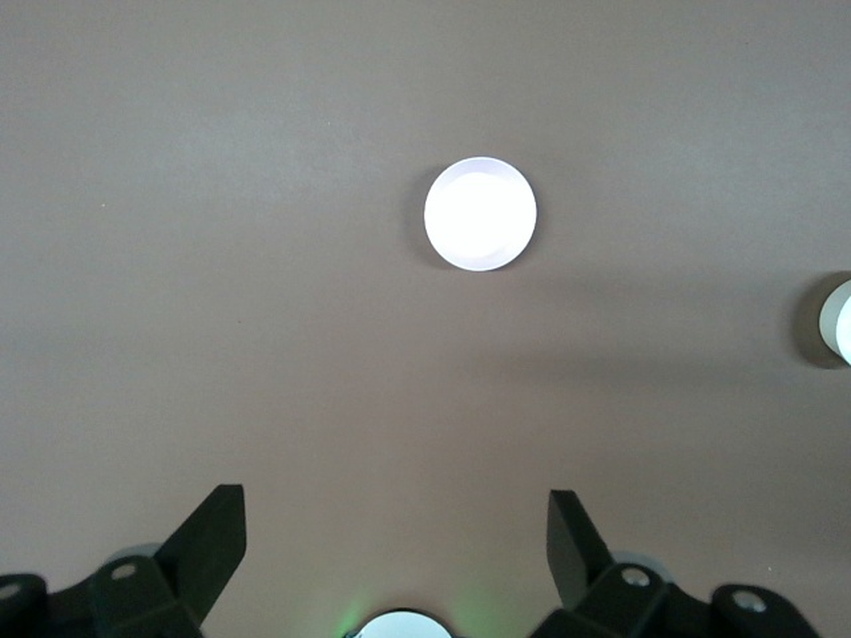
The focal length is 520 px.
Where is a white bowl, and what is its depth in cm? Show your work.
Location: (480, 202)
Endpoints: (480, 157), (480, 270)
Apparent size = 270 - 157 = 113 px
Real size: about 12.3 cm
Depth = focal length * real size / apparent size = 520 * 12.3 / 113 = 56.6 cm
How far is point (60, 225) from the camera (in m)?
0.614
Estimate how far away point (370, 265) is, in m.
0.613
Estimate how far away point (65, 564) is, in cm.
71.3
